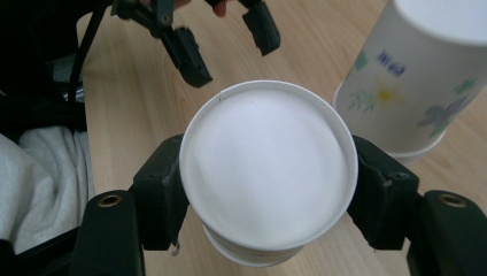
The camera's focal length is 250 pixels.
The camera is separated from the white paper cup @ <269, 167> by 3.1 inches.
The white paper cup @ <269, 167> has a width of 2.1 inches.
